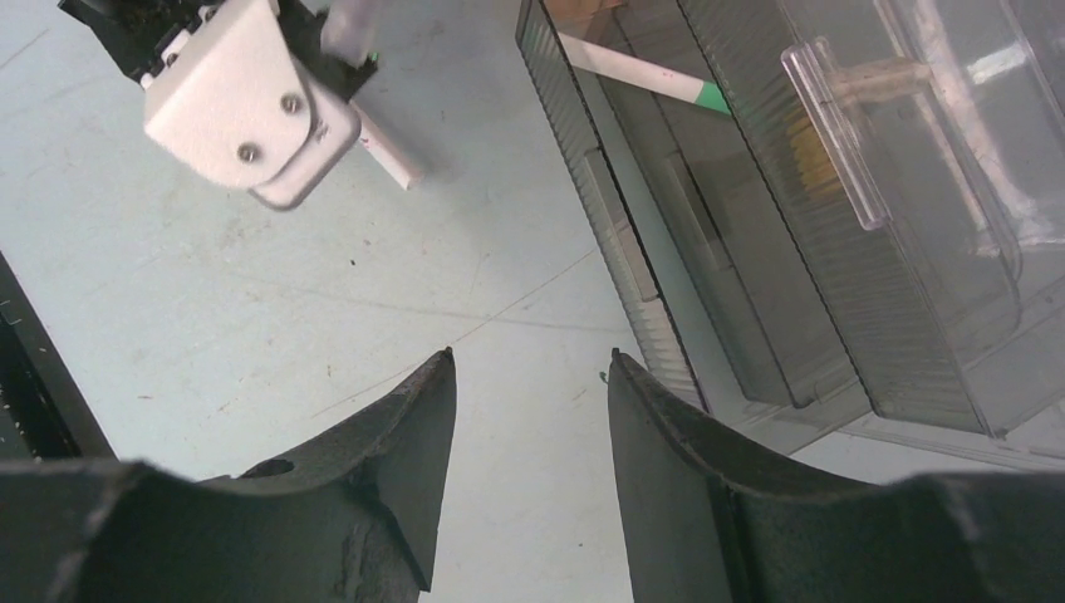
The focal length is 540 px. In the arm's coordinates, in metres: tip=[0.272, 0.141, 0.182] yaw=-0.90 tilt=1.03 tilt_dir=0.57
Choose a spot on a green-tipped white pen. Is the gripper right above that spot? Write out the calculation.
Green-tipped white pen: pixel (597, 59)
Going straight down, the gripper lands at: (484, 367)
Error right in the image ≈ 0.049 m
Error up in the image ≈ 0.155 m
Image right, in the arm's axes = (cos(yaw), sin(yaw)) = (cos(-0.90), sin(-0.90)) = (0.622, -0.783)
Image up, in the arm's axes = (-sin(yaw), cos(yaw)) = (0.783, 0.622)
Move = error right * image right + error up * image up = 0.049 * (0.622, -0.783) + 0.155 * (0.783, 0.622) = (0.152, 0.058) m
New position = tip + move = (0.272, 0.141) + (0.152, 0.058) = (0.424, 0.199) m
Distance to move = sqrt(0.152^2 + 0.058^2) = 0.163 m
Lined up (within 0.02 m)? 0.163 >= 0.02, so no
